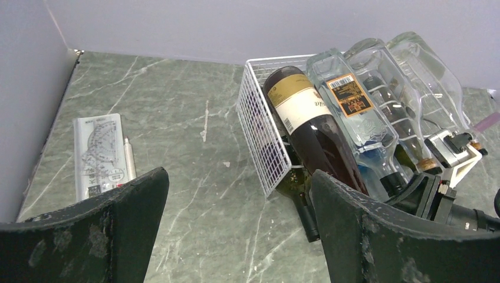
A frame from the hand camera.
[request] If the gripper moved right, as seen from its wrist camera, would that carry it toward the labelled bottle near 315,135?
[reply] Yes.
[request] If this image is rotated 90 degrees counterclockwise, would the labelled bottle near 315,135 end up below or above the gripper?
[reply] Above.
[request] If you slide a card upward over the picture from the bottom, which of the dark green wine bottle near 292,188 or the labelled bottle near 315,135 disappears sooner?
[reply] The dark green wine bottle.
